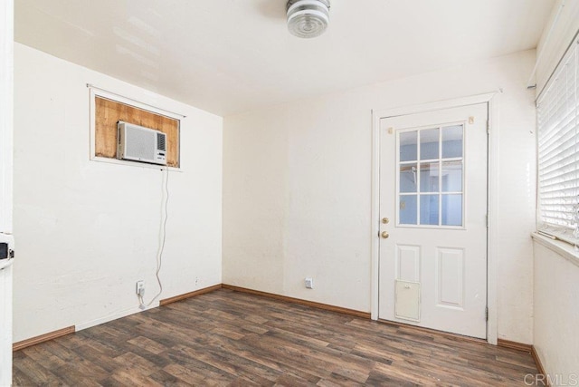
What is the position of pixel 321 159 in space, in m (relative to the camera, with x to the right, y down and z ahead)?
(0.38, -0.40, 3.55)

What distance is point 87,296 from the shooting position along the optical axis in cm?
289

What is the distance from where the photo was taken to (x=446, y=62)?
2732 millimetres

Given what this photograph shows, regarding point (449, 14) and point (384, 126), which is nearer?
point (449, 14)

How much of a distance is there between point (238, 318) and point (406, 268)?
1.80 metres

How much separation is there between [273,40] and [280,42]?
63mm

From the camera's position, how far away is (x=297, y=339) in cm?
269

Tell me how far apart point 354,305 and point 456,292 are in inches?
40.2

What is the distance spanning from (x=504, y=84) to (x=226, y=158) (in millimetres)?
3311

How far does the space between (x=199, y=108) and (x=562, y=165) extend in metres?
3.77

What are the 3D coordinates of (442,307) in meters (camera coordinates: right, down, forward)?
(1.43, 1.06, 2.82)

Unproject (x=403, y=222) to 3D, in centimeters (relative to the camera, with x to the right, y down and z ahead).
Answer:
(115, 29, 305)

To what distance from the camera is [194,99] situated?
372cm

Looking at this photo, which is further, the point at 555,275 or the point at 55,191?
the point at 55,191

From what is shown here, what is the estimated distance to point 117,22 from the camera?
2174 millimetres

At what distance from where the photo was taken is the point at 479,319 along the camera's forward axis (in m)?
2.66

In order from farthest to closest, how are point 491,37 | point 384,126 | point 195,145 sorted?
point 195,145 > point 384,126 > point 491,37

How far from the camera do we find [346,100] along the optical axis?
3.39 meters

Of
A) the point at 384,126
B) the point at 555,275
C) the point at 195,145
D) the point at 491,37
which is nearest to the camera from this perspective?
the point at 555,275

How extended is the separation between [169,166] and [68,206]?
3.82ft

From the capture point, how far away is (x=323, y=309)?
3449 mm

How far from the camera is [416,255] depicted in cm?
296

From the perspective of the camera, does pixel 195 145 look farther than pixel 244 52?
Yes
